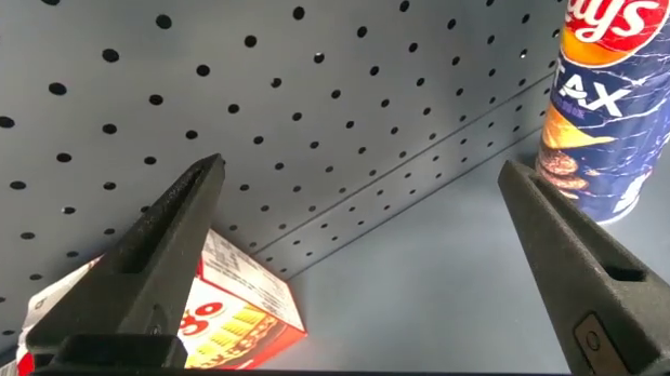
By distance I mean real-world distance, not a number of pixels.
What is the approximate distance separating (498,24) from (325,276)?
216 millimetres

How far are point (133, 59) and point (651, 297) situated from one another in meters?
0.182

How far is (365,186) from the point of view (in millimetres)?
261

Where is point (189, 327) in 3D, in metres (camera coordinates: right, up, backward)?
(-0.079, -0.077, -0.192)

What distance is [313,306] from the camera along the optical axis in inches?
11.11

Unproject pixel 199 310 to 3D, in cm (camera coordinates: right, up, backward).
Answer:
(-7.1, -6.4, -18.4)

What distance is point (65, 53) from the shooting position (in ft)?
0.436

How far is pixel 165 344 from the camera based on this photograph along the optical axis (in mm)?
64

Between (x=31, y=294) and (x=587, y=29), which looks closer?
(x=587, y=29)

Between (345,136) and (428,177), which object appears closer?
(345,136)

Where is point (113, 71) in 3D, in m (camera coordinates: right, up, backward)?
(-0.091, 0.048, -0.144)

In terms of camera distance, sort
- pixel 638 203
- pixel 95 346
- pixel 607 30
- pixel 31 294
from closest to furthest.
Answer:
pixel 95 346 < pixel 607 30 < pixel 31 294 < pixel 638 203

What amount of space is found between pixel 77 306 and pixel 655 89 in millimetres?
213

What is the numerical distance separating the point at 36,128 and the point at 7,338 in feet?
0.536

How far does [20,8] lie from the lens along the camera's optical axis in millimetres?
119

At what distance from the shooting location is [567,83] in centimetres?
17.1

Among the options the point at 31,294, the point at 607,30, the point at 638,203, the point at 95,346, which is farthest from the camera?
the point at 638,203

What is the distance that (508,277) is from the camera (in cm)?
24.8

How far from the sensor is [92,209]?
0.598ft

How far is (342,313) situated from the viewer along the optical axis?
10.66 inches

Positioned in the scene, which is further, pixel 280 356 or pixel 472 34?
pixel 280 356

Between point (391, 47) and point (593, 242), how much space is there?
0.139 meters
